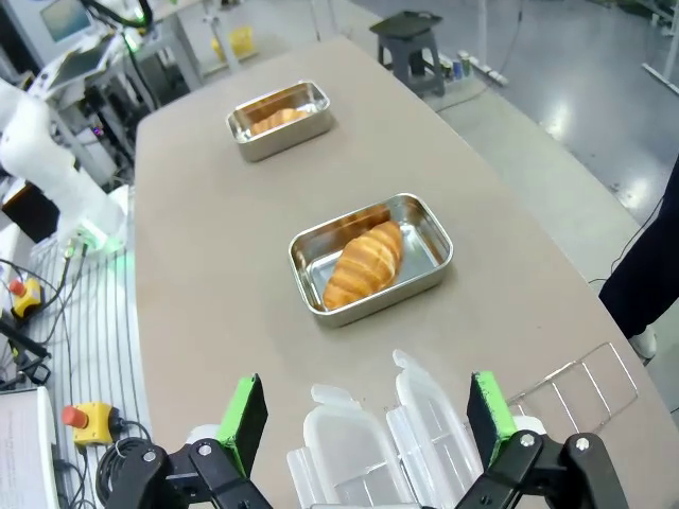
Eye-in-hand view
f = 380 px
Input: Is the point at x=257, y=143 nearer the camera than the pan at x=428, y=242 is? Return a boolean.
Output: False
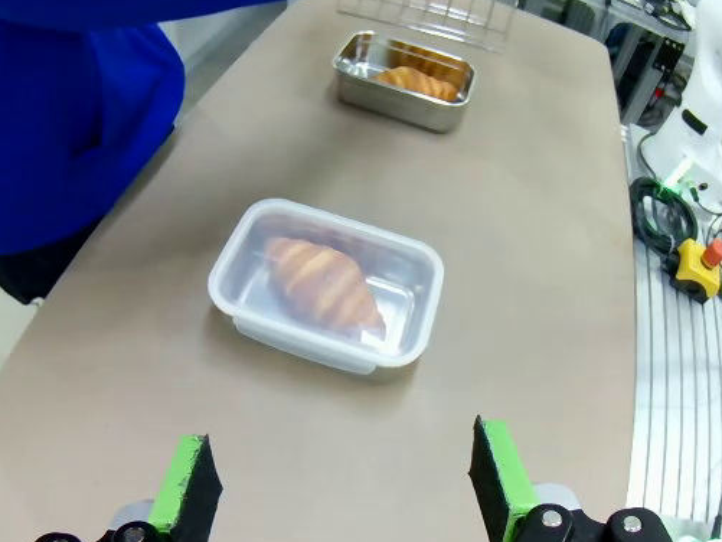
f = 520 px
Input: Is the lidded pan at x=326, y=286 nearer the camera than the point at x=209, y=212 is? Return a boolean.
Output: True
